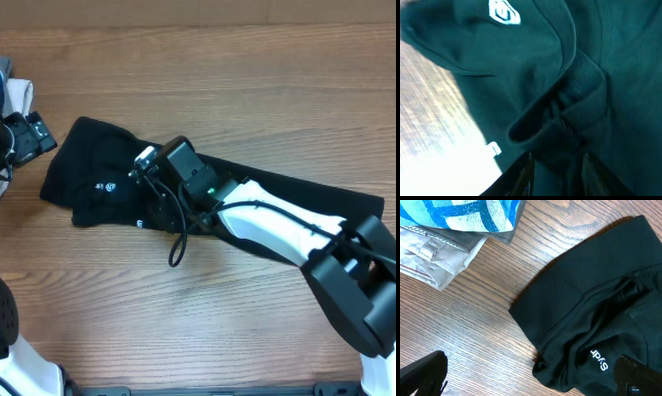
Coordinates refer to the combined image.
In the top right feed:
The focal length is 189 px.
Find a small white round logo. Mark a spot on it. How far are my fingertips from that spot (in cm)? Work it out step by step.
Where the fingertips would meet: pixel (557, 162), depth: about 9.5 cm
Small white round logo: pixel (503, 13), depth: about 12.0 cm
Ahead = object depth - fingertip depth = 12.0 - 9.5 = 2.5 cm
Right of the fingertips: about -3.4 cm
Down from the fingertips: about -8.6 cm
Distance = sqrt(ahead^2 + right^2 + down^2) = sqrt(2.5^2 + (-3.4)^2 + (-8.6)^2) = 9.6 cm
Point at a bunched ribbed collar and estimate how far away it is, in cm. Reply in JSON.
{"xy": [573, 105], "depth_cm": 11.5}
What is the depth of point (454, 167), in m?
0.14
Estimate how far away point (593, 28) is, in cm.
12.7
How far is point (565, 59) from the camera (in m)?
0.12
